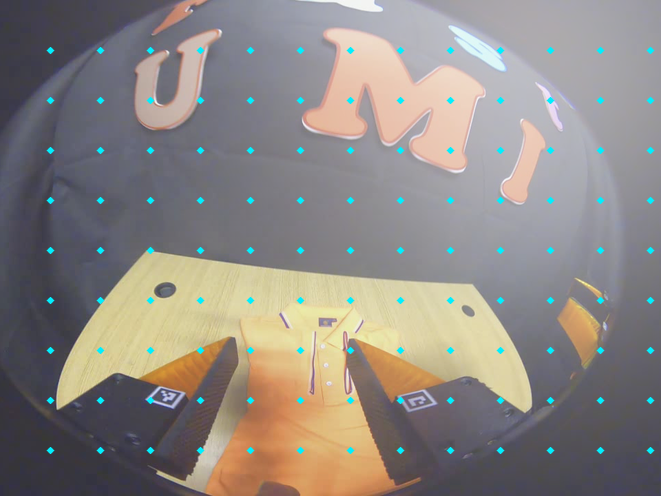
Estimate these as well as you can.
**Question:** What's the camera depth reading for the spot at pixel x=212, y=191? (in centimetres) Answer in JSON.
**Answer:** {"value_cm": 43.3}

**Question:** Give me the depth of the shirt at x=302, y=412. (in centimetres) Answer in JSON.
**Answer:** {"value_cm": 25.7}

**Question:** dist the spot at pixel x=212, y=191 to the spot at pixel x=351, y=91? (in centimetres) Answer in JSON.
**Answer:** {"value_cm": 38.7}

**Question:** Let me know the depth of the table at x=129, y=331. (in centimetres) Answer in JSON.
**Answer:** {"value_cm": 27.5}

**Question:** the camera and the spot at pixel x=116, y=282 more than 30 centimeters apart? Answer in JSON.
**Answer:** {"value": true}

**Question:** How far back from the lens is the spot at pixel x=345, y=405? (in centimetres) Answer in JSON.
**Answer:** {"value_cm": 28.5}

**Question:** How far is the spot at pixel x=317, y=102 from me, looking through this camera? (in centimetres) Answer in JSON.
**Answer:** {"value_cm": 33.7}

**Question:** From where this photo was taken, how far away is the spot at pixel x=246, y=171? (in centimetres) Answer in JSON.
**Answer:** {"value_cm": 41.7}

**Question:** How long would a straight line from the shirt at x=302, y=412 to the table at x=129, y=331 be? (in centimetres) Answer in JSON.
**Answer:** {"value_cm": 38.3}

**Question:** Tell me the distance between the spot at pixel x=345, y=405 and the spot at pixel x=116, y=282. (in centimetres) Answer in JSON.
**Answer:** {"value_cm": 82.7}

